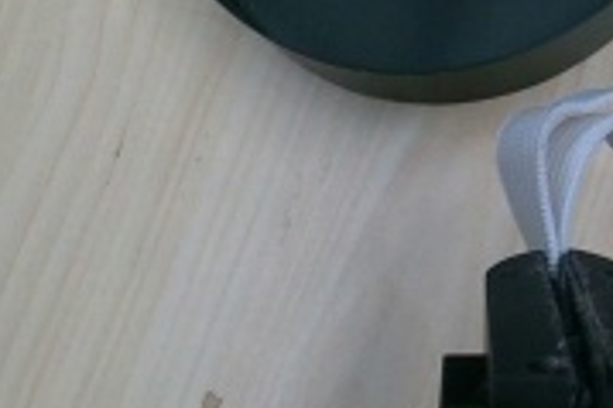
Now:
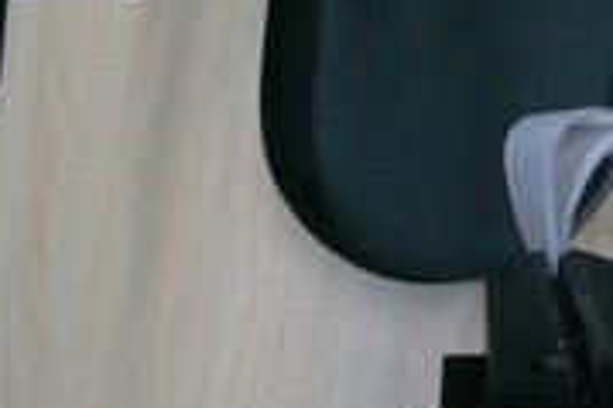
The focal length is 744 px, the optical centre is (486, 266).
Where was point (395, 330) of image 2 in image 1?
[295, 158]
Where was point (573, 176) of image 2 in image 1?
moved
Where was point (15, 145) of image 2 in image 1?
out of view
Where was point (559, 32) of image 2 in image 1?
out of view
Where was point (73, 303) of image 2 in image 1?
out of view
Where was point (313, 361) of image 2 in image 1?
[162, 186]
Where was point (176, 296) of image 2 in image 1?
out of view
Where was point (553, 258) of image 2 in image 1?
on the gripper
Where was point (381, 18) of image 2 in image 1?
out of view
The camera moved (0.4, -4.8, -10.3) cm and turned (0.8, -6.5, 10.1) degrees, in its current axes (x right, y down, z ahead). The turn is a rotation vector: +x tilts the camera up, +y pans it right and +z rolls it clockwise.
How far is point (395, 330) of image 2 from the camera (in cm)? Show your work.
In image 1: (295, 158)
Lens distortion: small
Corrected for the turn = (295, 158) rotated by (-0.8, 6.5, -10.1) degrees = (368, 198)
Disparity in y = 198 - 330 = -132 px
Pixels from centre = 198 - 266 = -68 px
Depth = (focal length * move down - pixels from centre * move ahead) / disparity = (744 * (-4.8) - (-68) * (-10.3)) / (-132) = (-3571.2 - 700.4) / (-132) = -4271.6 / (-132) = 32.4 cm
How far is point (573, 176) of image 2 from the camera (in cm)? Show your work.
In image 1: it moved, so can't triangulate
Estimated depth ≈ 12.8 cm
